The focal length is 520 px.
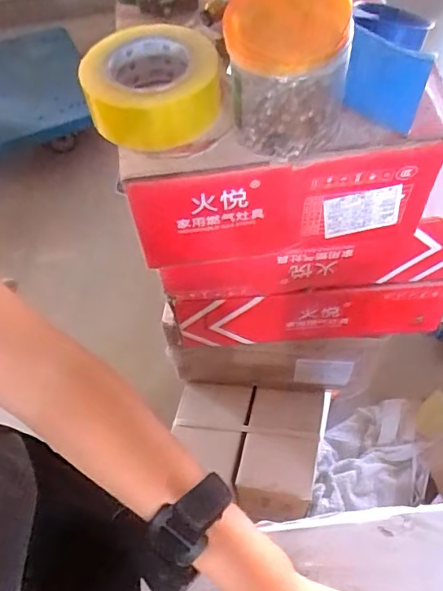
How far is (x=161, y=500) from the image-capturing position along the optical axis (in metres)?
0.311

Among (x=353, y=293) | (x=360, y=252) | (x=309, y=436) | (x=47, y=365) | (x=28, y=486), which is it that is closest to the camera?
(x=47, y=365)

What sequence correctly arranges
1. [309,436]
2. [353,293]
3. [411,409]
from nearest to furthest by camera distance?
[353,293] → [309,436] → [411,409]

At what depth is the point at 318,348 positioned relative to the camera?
83.8 cm

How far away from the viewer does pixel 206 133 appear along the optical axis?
19.78 inches

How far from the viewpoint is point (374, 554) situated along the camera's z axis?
0.400 m

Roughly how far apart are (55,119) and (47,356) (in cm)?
195.4

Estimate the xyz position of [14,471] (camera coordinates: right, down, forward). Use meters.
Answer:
(-0.171, 0.146, 0.425)

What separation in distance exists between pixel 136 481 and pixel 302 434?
2.236 ft

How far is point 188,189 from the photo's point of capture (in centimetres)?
48.7

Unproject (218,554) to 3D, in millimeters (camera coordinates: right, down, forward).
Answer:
(-2, 158, 305)

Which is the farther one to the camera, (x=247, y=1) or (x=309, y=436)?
(x=309, y=436)

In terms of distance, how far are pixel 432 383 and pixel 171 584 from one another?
122.1 centimetres

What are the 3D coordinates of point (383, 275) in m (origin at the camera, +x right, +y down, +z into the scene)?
(0.217, -0.026, 0.688)

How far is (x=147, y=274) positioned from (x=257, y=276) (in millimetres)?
1792

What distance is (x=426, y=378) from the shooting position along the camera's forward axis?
1.397 m

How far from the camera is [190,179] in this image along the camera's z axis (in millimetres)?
478

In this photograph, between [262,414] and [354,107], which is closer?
[354,107]

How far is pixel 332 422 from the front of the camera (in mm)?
1350

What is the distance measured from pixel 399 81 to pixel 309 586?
16.08 inches

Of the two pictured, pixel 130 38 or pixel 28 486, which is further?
pixel 130 38

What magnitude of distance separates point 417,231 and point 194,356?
0.483 meters

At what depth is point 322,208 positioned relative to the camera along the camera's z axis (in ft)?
1.745
